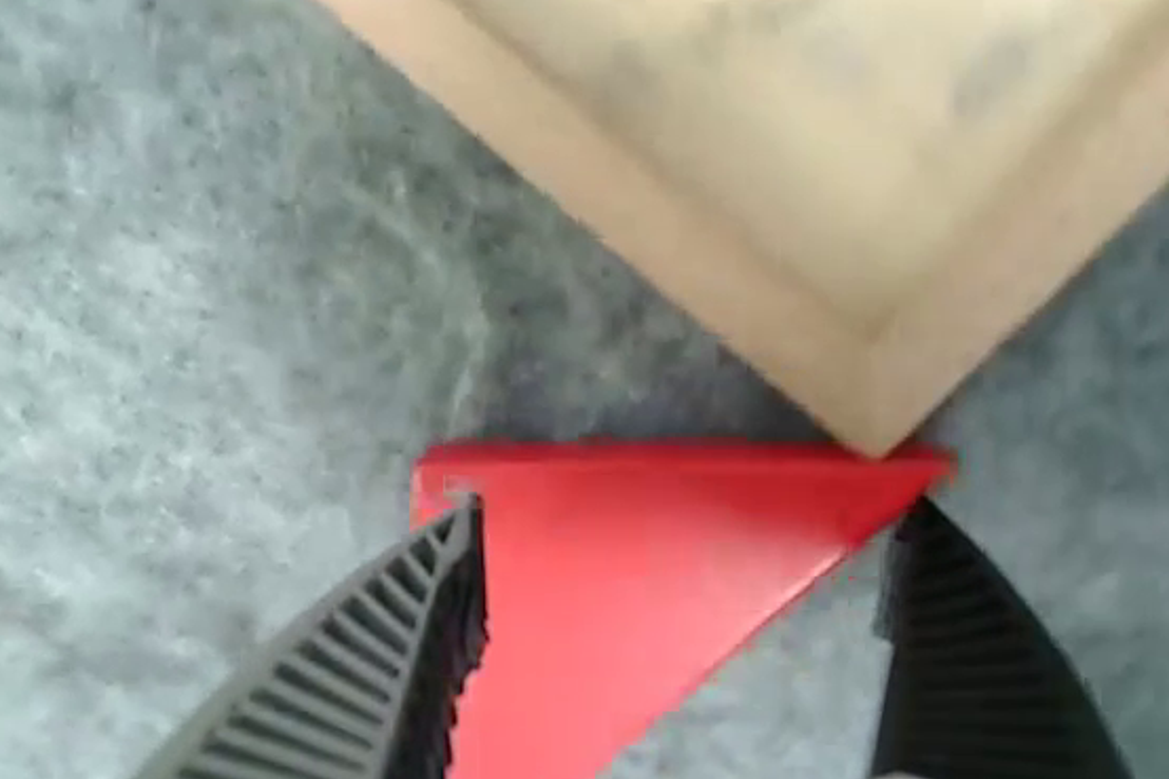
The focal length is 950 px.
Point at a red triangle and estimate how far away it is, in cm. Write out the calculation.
Location: (636, 556)
Edge pixels: (517, 446), (709, 670)
Apparent span = sqrt((709 - 517)^2 + (670 - 446)^2) = 295 px
Physical span: about 3.9 cm
Depth = focal length * physical span / apparent span = 950 * 3.9 / 295 = 12.6 cm
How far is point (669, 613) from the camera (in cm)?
12.4
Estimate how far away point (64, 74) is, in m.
0.130
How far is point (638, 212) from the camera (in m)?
0.112
